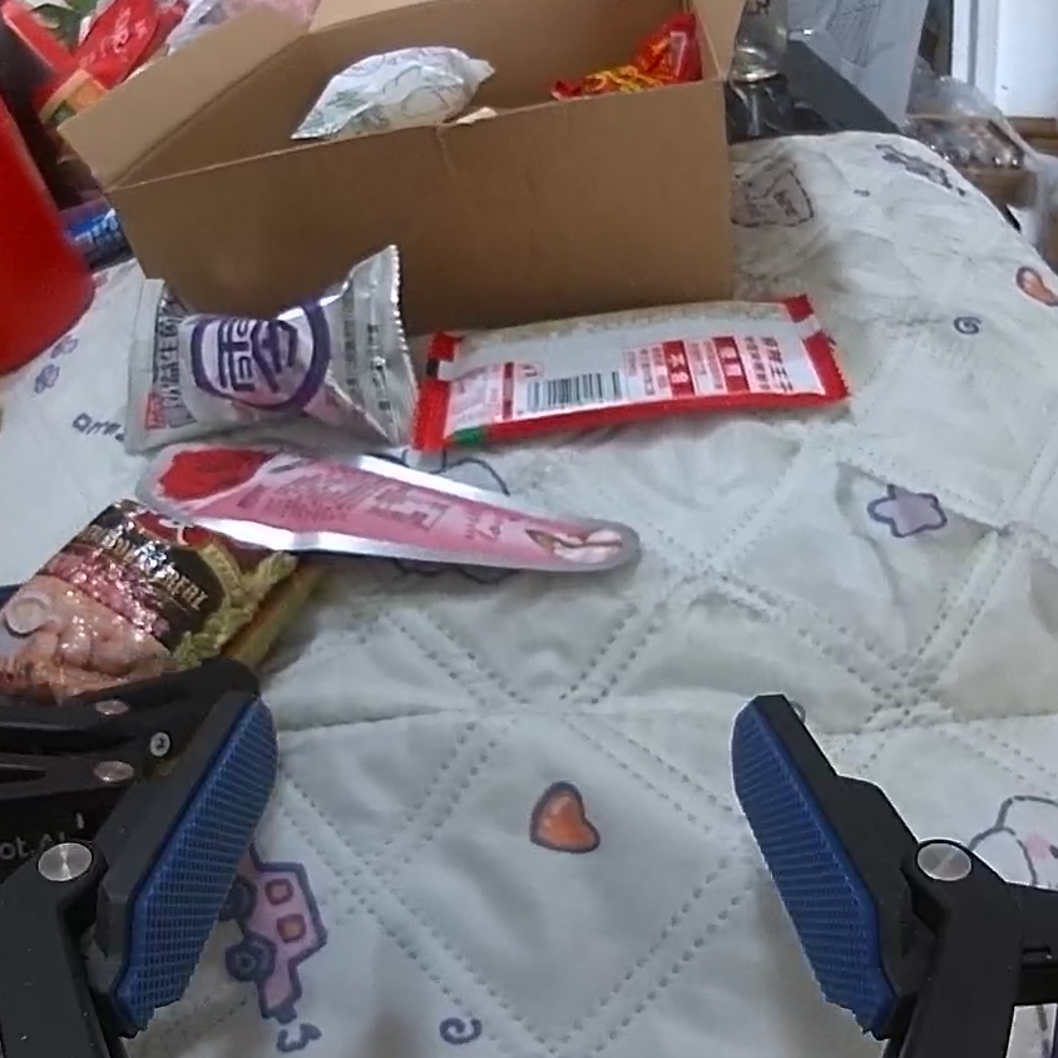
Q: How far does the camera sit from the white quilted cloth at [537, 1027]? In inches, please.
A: 5 inches from the camera.
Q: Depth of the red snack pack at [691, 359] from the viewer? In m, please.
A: Maybe 0.24 meters.
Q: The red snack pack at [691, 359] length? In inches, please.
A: Somewhere around 5 inches.
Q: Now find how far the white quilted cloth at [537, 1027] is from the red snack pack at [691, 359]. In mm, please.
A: About 191 millimeters.
